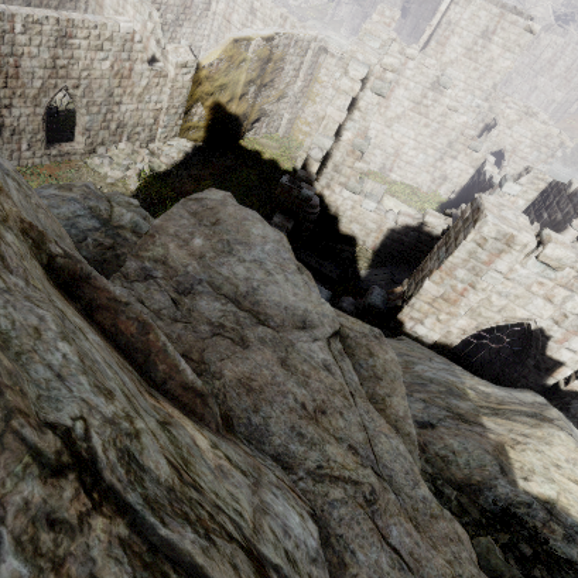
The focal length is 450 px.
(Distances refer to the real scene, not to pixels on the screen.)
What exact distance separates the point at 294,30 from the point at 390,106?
23.7 ft

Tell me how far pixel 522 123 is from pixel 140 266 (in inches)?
1346

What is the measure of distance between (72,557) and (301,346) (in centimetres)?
317

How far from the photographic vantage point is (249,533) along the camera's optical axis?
6.88ft

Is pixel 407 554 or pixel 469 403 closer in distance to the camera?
pixel 407 554

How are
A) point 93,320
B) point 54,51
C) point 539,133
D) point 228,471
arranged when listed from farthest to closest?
1. point 539,133
2. point 54,51
3. point 93,320
4. point 228,471

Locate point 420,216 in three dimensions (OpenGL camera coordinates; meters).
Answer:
(6.06, 3.44, -22.56)

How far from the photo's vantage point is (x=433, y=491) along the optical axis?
5.46 m

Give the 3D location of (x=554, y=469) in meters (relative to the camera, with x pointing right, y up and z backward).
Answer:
(3.58, -2.48, -6.78)

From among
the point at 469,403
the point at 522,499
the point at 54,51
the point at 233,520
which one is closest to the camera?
the point at 233,520

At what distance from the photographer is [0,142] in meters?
17.9

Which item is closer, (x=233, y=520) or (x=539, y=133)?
(x=233, y=520)

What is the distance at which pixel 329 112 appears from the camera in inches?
698

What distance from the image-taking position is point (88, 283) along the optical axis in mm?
3091

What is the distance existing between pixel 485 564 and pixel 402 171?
1128 inches

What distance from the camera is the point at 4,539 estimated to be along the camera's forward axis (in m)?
1.10

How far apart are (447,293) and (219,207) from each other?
810cm

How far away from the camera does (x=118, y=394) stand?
1.95 meters

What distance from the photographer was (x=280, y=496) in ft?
9.02

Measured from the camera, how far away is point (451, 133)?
28537 millimetres

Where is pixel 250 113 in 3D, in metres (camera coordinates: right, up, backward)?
(-2.47, 10.67, -27.40)

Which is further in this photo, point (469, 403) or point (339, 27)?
point (339, 27)

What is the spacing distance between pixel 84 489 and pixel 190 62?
77.1ft
